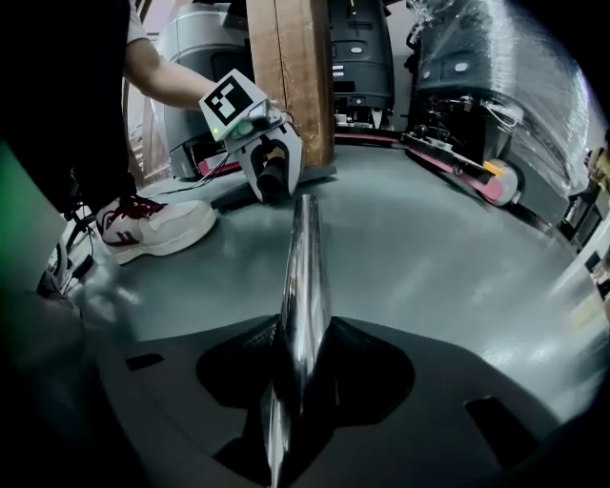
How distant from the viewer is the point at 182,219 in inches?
6.76

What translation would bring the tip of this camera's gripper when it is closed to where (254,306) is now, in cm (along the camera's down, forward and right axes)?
(0.4, 1.7, -4.2)

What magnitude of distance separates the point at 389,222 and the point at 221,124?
0.281m

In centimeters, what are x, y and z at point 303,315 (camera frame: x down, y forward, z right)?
(4.6, 8.8, -0.2)

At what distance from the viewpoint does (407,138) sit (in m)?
0.515

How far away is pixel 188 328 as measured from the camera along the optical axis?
4.19 inches

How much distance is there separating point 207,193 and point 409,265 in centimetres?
48.2

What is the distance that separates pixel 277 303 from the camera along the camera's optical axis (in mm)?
125

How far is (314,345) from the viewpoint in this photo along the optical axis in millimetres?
75

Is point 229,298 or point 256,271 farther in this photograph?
point 256,271

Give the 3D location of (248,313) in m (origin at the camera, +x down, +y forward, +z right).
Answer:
(0.061, 0.119, -0.053)

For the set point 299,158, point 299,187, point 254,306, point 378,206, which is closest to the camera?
point 254,306

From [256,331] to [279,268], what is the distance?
0.280ft

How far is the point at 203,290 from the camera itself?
0.451 feet

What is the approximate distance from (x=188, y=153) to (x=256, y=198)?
1.367 feet

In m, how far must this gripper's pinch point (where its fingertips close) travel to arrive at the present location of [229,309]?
0.069

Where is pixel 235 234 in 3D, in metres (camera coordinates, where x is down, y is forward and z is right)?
(-0.016, 0.202, -0.105)

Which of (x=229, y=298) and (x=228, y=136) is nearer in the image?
(x=229, y=298)

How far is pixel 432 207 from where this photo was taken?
0.224 meters

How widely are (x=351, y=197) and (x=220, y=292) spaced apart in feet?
0.824

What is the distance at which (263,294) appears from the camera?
13.3 cm

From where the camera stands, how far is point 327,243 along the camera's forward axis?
17.5 centimetres

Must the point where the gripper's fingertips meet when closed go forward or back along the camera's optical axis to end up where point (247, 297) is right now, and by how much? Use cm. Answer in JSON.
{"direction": "forward", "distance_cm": 2.4}

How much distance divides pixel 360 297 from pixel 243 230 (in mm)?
183

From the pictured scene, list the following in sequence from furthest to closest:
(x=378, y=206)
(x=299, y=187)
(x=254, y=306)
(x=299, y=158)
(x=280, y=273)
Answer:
(x=299, y=187)
(x=378, y=206)
(x=299, y=158)
(x=280, y=273)
(x=254, y=306)

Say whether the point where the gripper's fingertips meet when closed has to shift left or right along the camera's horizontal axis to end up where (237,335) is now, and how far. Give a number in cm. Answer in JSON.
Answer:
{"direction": "left", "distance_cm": 2.6}
